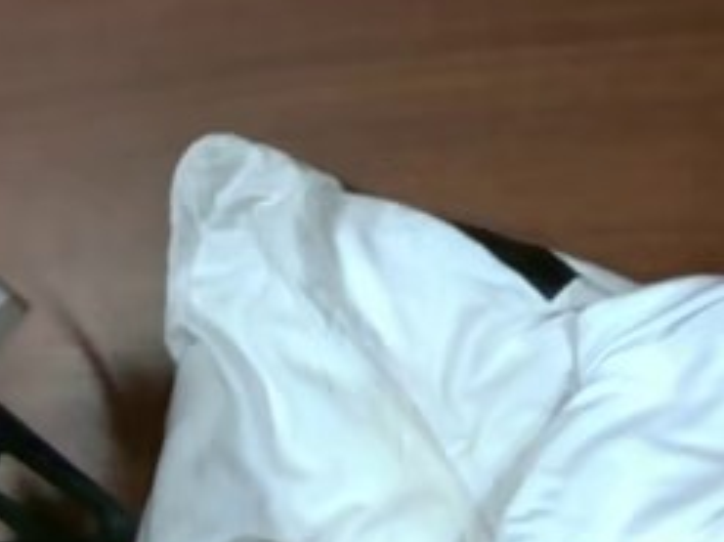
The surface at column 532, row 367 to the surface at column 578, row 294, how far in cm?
3.7 centimeters
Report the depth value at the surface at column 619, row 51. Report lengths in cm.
45.0 centimeters
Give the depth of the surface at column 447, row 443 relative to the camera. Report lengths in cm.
40.8 centimeters
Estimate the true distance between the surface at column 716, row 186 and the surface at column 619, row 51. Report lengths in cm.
8.4 centimeters
